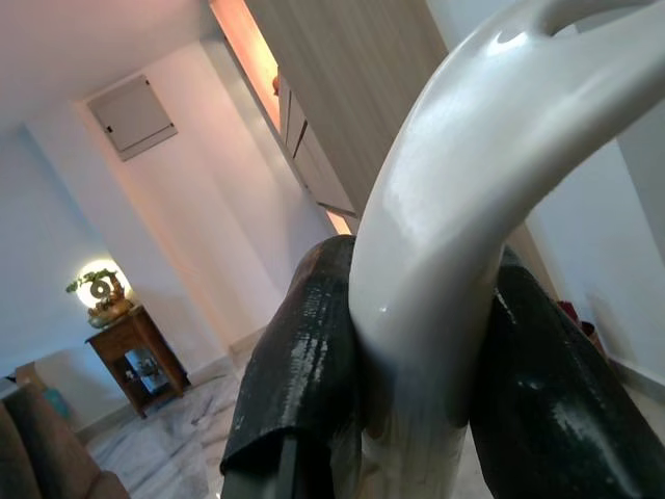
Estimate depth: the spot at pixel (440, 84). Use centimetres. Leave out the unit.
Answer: 6.2
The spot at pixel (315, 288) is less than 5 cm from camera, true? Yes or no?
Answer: No.
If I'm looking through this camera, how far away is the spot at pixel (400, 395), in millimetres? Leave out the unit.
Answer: 65
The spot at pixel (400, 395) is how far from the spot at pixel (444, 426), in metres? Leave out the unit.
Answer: 0.012
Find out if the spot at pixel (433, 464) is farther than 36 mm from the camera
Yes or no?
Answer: Yes.
